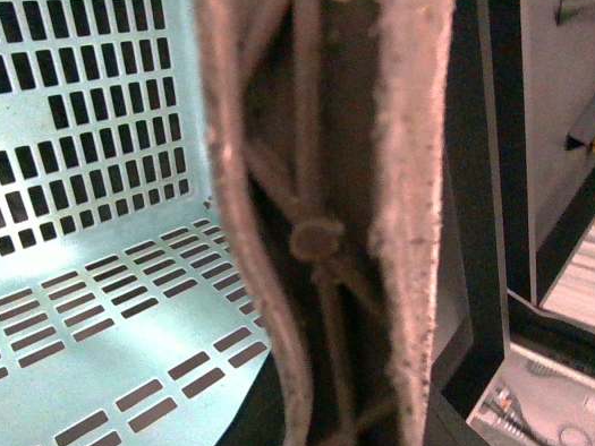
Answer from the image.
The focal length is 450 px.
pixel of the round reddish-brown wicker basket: No round reddish-brown wicker basket in view
the basket located at x=35, y=257 camera range (cm): 30.3
